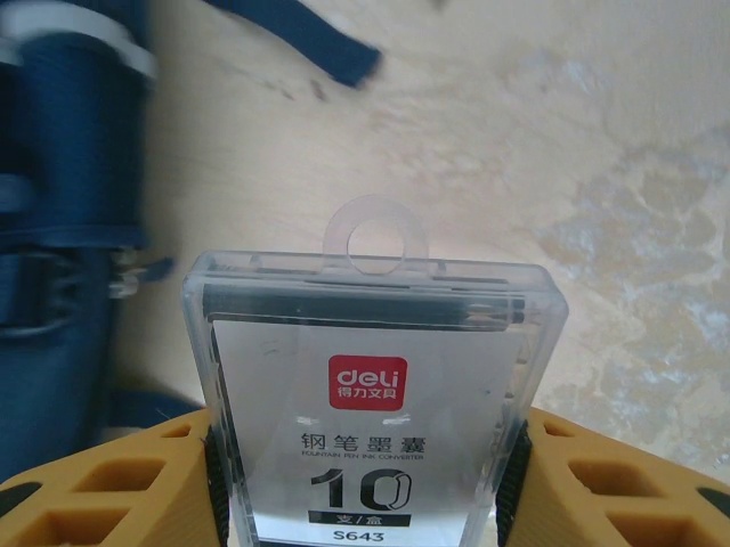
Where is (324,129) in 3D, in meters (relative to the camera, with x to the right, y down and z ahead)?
(-0.019, -0.072, 0.227)

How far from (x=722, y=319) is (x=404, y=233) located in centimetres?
15.9

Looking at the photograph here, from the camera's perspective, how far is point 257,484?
8.4 centimetres

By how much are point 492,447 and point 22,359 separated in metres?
0.168

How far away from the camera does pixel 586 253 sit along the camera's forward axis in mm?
219

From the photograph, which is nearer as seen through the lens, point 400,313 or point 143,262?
point 400,313

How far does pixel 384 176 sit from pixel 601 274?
0.383 feet

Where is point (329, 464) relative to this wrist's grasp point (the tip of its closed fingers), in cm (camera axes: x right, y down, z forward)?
(-0.7, 0.1, -1.3)

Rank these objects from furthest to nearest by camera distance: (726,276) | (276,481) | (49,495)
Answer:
(726,276) → (276,481) → (49,495)

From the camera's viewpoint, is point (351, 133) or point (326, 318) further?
point (351, 133)

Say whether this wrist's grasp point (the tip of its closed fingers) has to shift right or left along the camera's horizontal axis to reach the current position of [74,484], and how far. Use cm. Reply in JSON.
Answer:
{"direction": "left", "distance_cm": 4.3}

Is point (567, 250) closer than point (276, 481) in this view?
No

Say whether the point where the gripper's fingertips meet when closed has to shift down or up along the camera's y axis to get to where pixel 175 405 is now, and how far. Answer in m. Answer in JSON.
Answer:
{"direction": "down", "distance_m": 0.039}

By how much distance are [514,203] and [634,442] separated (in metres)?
0.134

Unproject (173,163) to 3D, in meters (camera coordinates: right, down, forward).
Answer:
(-0.100, -0.057, 0.237)

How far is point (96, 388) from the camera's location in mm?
191

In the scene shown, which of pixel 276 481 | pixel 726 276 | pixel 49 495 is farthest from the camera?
pixel 726 276

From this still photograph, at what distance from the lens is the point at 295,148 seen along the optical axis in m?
0.229

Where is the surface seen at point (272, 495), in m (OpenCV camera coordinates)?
(-0.017, 0.043, 0.086)

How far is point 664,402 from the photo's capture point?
0.722ft

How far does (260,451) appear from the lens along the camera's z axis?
0.080 meters

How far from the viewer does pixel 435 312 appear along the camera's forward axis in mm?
65

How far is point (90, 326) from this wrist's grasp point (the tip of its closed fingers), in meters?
0.137

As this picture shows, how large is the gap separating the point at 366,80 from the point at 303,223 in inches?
3.08

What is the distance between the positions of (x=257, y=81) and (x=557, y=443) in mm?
217

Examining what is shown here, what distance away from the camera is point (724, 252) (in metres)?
0.212

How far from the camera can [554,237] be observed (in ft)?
0.720
